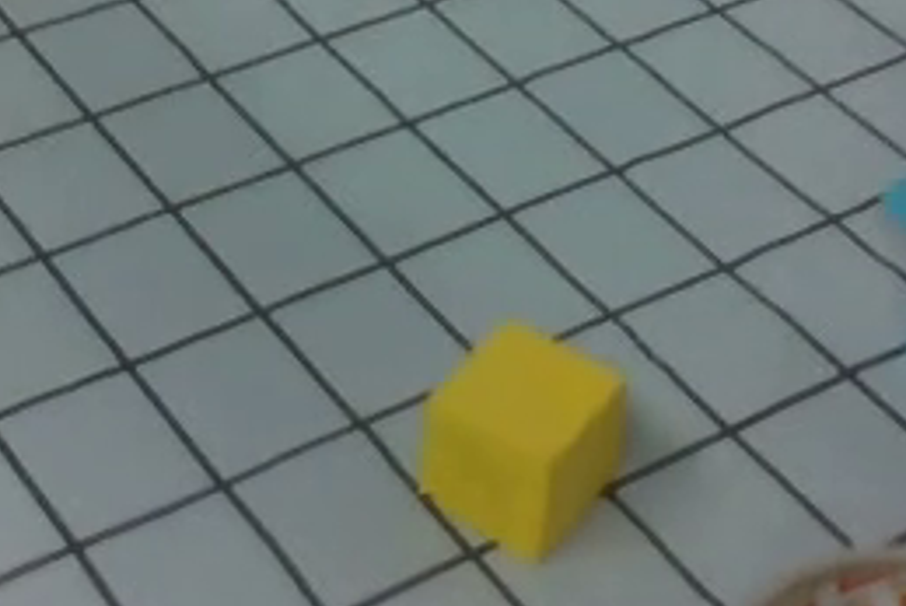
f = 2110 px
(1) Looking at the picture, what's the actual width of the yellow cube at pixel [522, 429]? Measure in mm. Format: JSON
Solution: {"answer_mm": 43}
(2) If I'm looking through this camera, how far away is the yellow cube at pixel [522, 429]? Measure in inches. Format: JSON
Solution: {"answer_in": 17.9}
